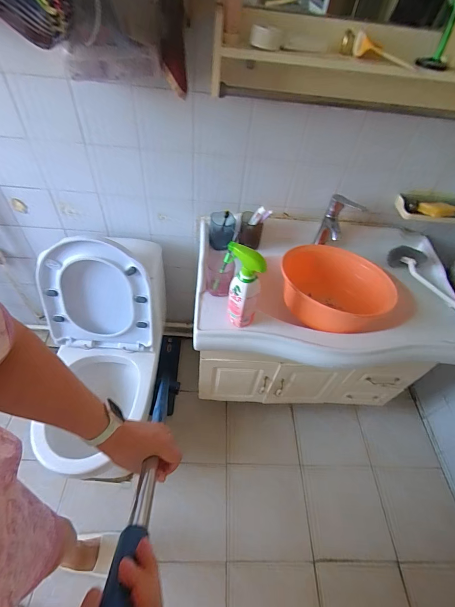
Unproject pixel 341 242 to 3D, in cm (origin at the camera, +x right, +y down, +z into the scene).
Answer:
(40.5, -21.6, 108.1)

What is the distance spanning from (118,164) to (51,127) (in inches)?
7.08

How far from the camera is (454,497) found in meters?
1.193

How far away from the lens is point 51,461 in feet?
2.723

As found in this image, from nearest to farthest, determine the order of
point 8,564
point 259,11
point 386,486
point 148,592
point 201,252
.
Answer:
point 148,592 → point 8,564 → point 259,11 → point 201,252 → point 386,486

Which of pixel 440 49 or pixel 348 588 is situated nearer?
pixel 440 49

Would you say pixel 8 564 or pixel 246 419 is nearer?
pixel 8 564

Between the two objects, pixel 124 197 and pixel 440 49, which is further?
pixel 124 197

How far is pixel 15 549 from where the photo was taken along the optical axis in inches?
16.78

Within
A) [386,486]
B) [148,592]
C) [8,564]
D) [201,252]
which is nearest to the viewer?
[148,592]

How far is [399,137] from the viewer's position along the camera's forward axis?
2.785 ft

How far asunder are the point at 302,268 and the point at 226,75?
1.815ft

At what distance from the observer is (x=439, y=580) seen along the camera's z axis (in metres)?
1.038

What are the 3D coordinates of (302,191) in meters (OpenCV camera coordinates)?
(0.263, -0.394, 1.064)

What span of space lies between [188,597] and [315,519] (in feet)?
1.632

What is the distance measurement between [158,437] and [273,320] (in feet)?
1.455

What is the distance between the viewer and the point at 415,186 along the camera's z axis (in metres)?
1.015

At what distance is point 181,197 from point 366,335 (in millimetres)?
696

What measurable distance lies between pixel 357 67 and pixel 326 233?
448 millimetres

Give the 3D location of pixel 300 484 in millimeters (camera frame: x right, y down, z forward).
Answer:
(287, 715, 1195)

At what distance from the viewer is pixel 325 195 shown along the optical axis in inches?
42.02

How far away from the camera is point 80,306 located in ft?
3.262

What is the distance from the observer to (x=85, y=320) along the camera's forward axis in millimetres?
1016
